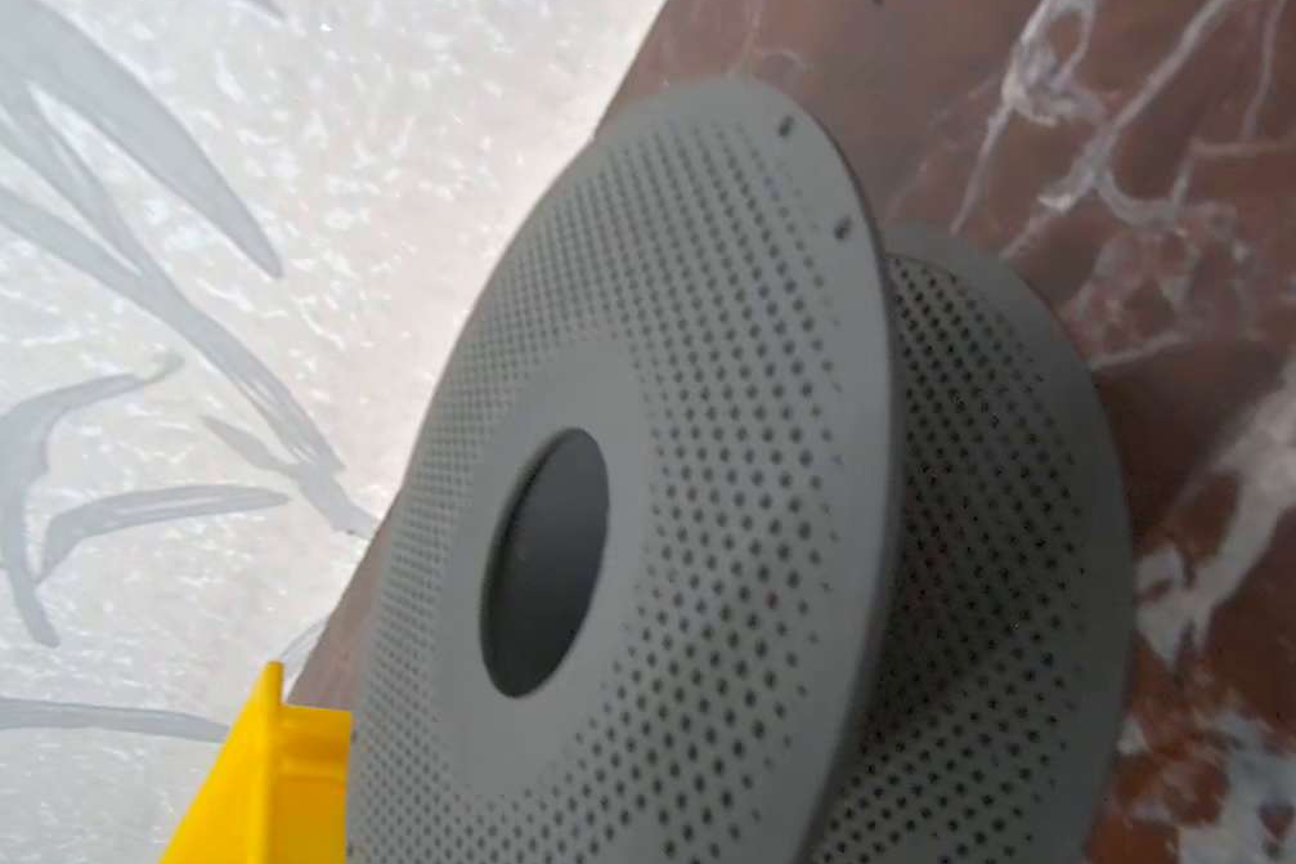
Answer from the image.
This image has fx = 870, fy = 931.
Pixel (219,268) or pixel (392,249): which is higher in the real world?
Pixel (219,268) is higher.
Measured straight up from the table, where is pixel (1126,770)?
Its height is 0.0 cm.
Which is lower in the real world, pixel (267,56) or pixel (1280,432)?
It's pixel (1280,432).
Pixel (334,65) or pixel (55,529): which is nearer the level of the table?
It's pixel (334,65).
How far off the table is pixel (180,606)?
Its height is 6.4 cm.
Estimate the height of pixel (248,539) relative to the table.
It's 4.6 cm up.
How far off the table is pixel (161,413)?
It's 10.9 cm up.
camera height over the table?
It's 14.7 cm up.
